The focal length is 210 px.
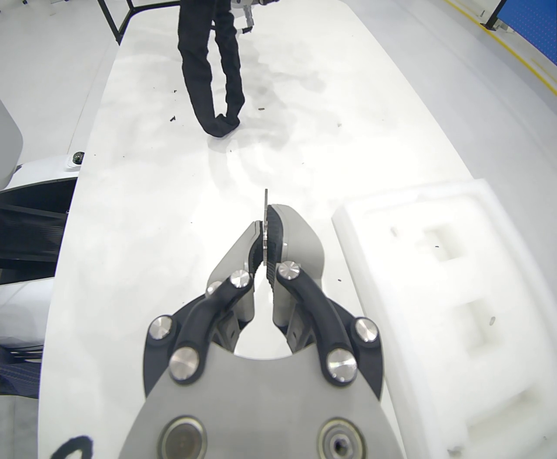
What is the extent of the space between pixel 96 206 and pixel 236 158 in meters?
0.201

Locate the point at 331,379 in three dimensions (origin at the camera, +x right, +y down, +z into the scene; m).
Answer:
(0.017, 0.042, 0.053)

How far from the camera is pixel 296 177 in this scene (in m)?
0.299

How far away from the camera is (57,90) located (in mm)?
1476

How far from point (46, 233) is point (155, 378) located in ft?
2.790

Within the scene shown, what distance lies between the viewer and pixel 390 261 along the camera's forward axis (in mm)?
213

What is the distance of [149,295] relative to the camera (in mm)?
231

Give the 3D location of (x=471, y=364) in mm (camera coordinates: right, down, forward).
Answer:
(194, 135, 174)

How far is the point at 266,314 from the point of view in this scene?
22.4 cm

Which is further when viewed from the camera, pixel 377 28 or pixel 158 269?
pixel 377 28

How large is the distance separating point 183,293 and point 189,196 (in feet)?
0.416

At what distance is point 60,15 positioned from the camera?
2.088m

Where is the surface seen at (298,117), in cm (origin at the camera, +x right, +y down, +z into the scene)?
(5.1, -17.8, 35.1)

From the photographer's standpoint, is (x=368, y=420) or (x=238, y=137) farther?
(x=238, y=137)

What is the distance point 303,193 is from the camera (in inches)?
11.36

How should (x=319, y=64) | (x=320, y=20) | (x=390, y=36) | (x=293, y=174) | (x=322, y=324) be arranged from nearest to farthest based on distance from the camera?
(x=322, y=324) → (x=293, y=174) → (x=319, y=64) → (x=320, y=20) → (x=390, y=36)

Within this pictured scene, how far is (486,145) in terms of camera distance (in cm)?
118.0

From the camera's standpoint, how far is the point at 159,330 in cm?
6.9

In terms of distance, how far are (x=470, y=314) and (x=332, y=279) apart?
0.142m

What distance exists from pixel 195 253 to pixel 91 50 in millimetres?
2638

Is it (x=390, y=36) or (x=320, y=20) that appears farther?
(x=390, y=36)

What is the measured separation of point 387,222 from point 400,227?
16 millimetres

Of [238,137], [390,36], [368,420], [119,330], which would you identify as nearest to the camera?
[368,420]
